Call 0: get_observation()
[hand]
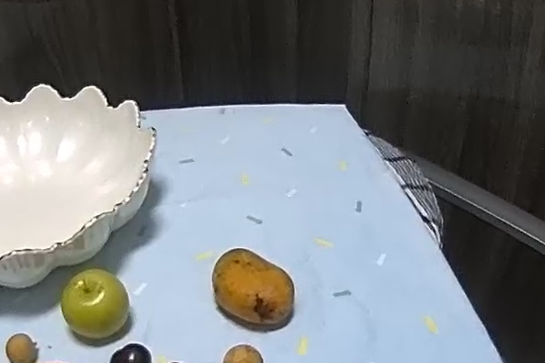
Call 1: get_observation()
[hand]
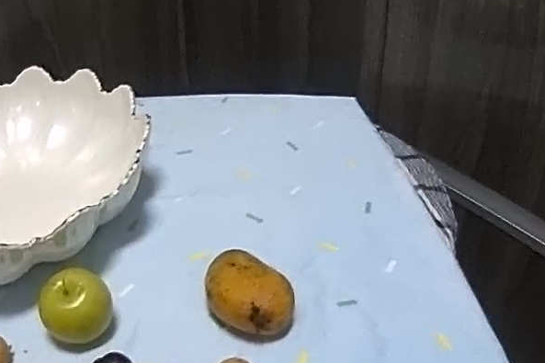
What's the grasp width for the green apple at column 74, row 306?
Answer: The green apple at column 74, row 306 has a width of 5 cm.
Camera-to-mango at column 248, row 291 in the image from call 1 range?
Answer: Relative to the camera, the mango at column 248, row 291 in the image from call 1 sits at a depth of 35 cm.
